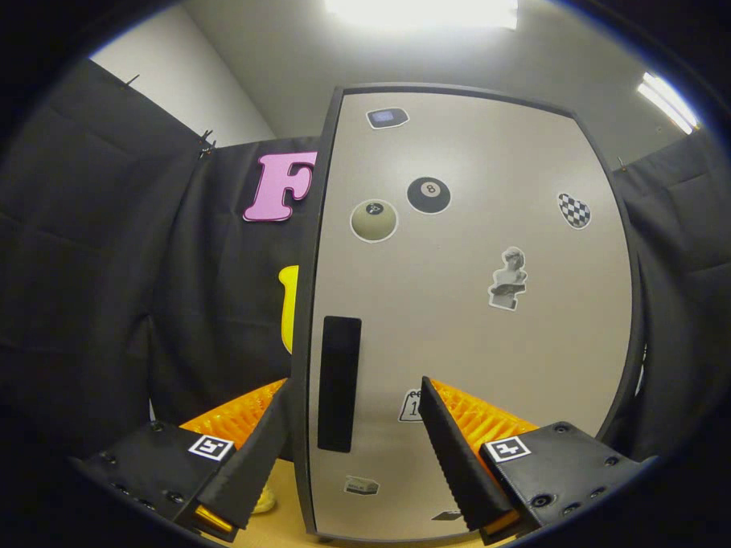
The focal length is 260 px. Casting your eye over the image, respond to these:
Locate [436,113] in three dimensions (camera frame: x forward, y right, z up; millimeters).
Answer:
(251, 89, 225)

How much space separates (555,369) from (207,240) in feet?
3.316

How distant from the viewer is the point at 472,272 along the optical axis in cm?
21.3

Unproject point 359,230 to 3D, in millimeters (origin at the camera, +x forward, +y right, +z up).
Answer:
(234, -5, 46)

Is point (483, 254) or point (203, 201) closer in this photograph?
point (483, 254)

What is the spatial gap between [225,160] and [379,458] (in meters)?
1.172

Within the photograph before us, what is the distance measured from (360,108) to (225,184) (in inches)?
31.26

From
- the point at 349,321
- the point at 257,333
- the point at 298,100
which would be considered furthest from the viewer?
the point at 298,100

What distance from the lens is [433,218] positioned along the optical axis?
0.227 m

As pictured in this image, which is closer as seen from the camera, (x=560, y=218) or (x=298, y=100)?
(x=560, y=218)

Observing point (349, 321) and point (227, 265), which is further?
point (227, 265)

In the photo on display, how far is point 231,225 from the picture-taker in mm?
800

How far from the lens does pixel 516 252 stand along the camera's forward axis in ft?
0.686

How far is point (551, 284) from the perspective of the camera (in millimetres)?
198

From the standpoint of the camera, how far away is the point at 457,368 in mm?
200

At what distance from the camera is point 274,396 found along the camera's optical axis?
4.57 inches

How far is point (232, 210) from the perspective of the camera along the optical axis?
806 mm

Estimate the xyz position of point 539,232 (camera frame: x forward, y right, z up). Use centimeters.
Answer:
(20.7, 17.1, 4.6)

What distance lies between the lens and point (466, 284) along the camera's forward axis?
0.697 ft

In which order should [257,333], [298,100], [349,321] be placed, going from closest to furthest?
[349,321], [257,333], [298,100]

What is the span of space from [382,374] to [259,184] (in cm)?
82.5

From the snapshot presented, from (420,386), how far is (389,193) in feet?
0.676

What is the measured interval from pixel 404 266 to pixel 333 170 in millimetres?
138
